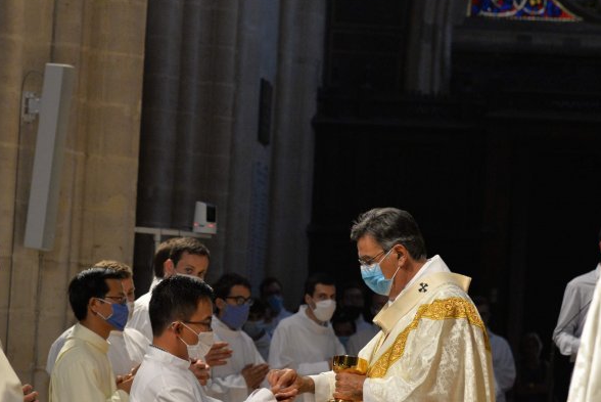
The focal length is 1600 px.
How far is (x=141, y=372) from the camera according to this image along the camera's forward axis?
5354 mm

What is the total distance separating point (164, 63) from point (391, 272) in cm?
796

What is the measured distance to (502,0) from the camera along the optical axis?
20785mm

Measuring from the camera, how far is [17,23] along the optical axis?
28.1ft

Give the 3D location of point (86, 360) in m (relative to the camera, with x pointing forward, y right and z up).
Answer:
(6.24, -0.84, -0.63)

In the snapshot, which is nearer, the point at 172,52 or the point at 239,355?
the point at 239,355

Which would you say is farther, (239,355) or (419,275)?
(239,355)

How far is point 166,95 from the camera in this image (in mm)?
13403

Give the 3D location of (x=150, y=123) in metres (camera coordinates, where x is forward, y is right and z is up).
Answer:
(13.32, -1.25, 0.65)

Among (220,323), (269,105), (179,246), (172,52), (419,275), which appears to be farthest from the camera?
(269,105)

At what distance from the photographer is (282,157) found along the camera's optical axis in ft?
59.4

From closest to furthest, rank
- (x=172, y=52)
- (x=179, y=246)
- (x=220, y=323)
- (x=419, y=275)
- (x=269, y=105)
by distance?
1. (x=419, y=275)
2. (x=179, y=246)
3. (x=220, y=323)
4. (x=172, y=52)
5. (x=269, y=105)

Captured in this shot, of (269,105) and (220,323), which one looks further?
(269,105)

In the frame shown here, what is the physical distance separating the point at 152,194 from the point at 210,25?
65.9 inches

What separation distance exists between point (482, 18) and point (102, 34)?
12233 mm

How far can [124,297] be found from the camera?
6376 mm

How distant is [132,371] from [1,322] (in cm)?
211

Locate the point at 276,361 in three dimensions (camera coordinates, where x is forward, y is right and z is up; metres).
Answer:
(9.88, -0.15, -1.00)

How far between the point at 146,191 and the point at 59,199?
14.7ft

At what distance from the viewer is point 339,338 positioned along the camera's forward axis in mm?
12524

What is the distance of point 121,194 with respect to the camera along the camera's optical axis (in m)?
8.94

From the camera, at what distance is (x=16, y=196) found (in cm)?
857

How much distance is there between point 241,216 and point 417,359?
962 cm
